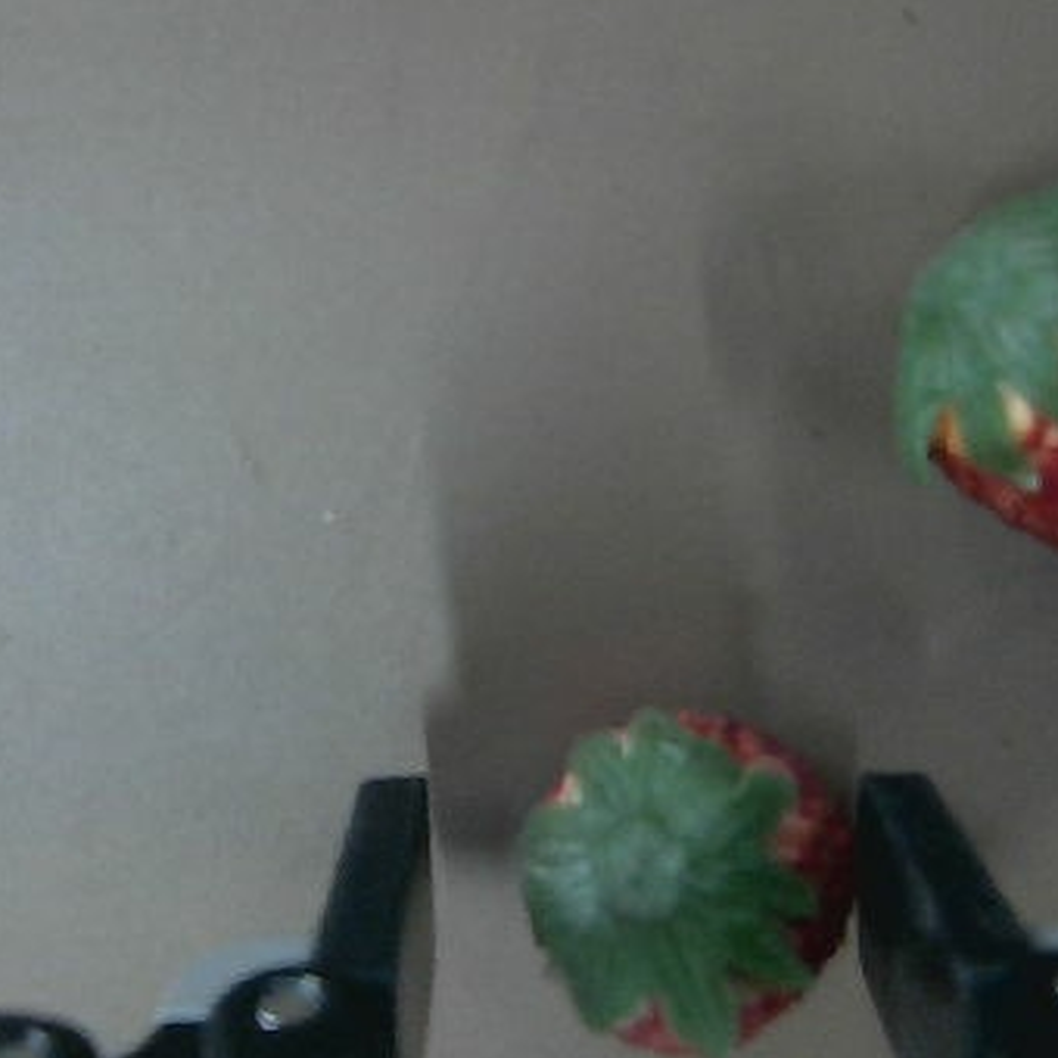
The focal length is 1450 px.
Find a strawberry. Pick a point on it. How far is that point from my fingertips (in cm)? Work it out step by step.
Where the fingertips would meet: at (643, 861), depth ≈ 16.0 cm
Strawberry: at (686, 851), depth ≈ 12.9 cm
Ahead = object depth − fingertip depth = 12.9 − 16.0 = -3.1 cm
Right of the fingertips ≈ 0.1 cm
Down from the fingertips ≈ -1.2 cm
Straight-line distance = √(ahead² + right² + down²) = √((-3.1)² + 0.1² + (-1.2)²) = 3.3 cm
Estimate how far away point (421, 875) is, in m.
0.14
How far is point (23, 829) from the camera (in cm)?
16.2
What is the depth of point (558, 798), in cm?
13.8
